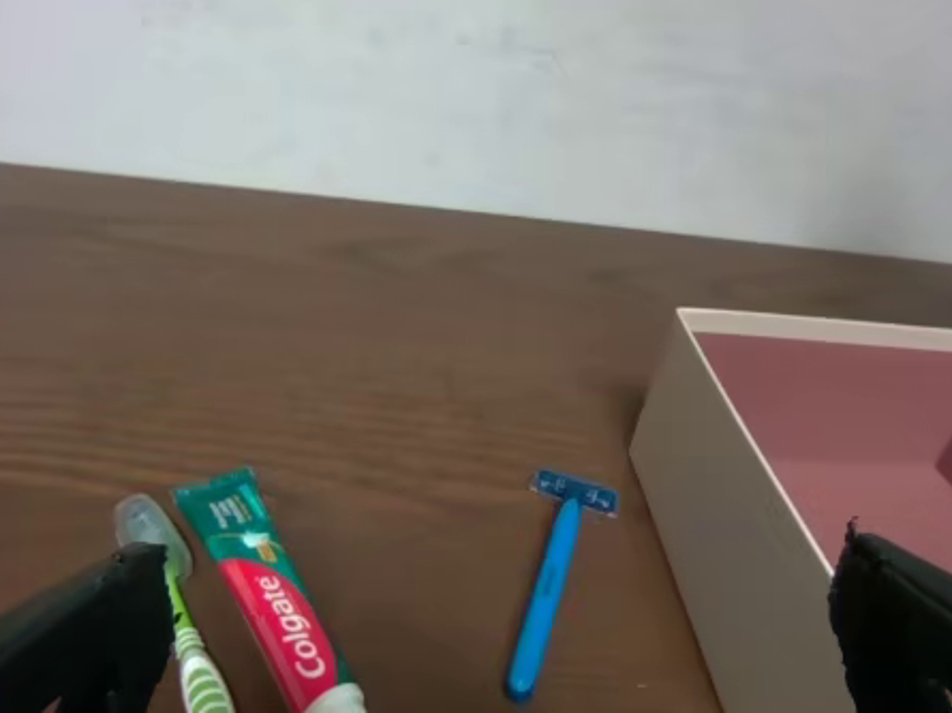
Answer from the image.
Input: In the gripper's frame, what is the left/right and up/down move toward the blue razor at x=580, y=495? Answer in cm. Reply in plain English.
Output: The alignment correction needed for the blue razor at x=580, y=495 in the gripper frame is 4.4 cm right and 14.6 cm down.
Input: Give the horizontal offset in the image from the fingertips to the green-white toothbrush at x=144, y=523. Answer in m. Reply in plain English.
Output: For the fingers to line up with the green-white toothbrush at x=144, y=523, the hand should shift 0.130 m left.
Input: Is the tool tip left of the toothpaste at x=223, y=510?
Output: nope
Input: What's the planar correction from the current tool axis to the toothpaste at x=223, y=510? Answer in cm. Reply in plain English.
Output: Aligning the claw with the toothpaste at x=223, y=510 in the gripper's frame takes 10.9 cm left and 12.0 cm down.
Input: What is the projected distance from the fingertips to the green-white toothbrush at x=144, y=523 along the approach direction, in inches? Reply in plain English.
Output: Along where the gripper points, the separation between its tips and the green-white toothbrush at x=144, y=523 is 5.1 in.
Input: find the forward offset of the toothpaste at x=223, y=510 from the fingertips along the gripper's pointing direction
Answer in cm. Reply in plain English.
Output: Along where the gripper points, the separation between its tips and the toothpaste at x=223, y=510 is 15.1 cm.
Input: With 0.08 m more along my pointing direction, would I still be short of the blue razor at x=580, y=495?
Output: yep
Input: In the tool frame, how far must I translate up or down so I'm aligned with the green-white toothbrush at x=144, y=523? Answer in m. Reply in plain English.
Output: The TCP, moving up or down in gripper coordinates to center on the green-white toothbrush at x=144, y=523, needs to go 0.108 m down.
